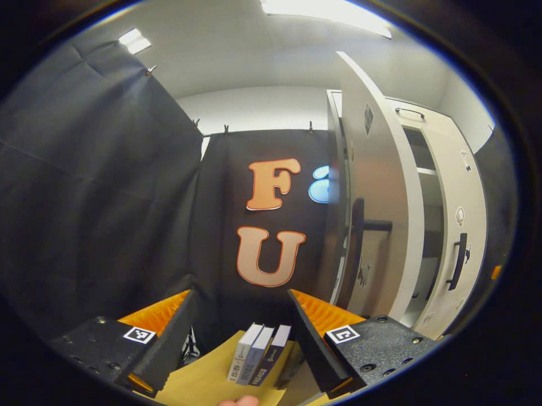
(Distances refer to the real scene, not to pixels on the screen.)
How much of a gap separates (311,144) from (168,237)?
0.906m

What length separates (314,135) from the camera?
0.939 meters

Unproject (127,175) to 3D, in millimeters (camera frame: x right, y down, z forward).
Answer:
(-469, -108, 454)

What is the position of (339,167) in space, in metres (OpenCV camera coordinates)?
(0.153, -0.089, 0.374)

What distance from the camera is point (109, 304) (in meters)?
0.312

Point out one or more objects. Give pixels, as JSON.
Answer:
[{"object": "wooden table", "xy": [198, 378]}]

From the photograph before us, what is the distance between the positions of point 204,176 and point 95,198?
679 millimetres

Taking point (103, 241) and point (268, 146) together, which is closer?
point (103, 241)

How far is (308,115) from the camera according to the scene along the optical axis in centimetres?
143.2

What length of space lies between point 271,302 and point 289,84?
2.334 m

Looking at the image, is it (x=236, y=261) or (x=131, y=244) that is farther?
(x=236, y=261)

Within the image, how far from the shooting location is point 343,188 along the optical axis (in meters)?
0.355

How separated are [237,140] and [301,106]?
0.861 m

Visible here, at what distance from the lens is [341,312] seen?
0.096m

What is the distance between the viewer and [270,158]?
3.161ft

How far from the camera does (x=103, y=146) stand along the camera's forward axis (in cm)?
32.9

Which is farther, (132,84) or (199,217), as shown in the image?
(199,217)

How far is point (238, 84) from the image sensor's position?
5.581ft
